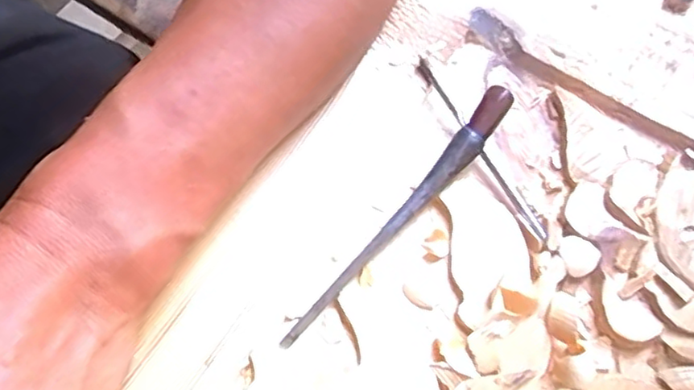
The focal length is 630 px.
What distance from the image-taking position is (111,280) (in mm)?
223

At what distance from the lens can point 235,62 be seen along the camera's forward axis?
24.1 centimetres

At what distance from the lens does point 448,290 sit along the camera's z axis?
10.56 inches

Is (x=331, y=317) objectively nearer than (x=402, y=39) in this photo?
Yes

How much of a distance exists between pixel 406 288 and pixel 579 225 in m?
0.080

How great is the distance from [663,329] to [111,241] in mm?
217

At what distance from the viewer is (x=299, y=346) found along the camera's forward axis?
26.1cm

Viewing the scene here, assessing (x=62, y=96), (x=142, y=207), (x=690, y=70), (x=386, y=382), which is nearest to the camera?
(x=142, y=207)

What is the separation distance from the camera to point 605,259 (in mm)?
267

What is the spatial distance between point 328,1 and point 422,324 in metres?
0.136

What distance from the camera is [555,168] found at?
0.289m

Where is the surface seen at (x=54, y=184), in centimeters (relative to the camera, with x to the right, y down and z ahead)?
(-10.3, -0.4, 22.2)

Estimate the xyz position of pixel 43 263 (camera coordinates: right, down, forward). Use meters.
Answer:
(-0.102, 0.023, 0.212)

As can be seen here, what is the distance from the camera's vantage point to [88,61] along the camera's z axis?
35.2cm

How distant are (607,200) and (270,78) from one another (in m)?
0.156

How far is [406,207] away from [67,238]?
133mm

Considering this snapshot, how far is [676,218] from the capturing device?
0.892 feet

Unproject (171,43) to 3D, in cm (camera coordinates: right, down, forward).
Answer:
(-6.6, -5.7, 23.9)

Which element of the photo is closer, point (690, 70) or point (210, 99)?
point (210, 99)

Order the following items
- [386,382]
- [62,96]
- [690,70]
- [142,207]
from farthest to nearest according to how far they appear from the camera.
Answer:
[62,96] → [690,70] → [386,382] → [142,207]

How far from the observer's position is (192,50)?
238 millimetres

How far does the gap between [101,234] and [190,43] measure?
0.255 ft

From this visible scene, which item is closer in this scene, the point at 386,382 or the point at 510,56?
the point at 386,382
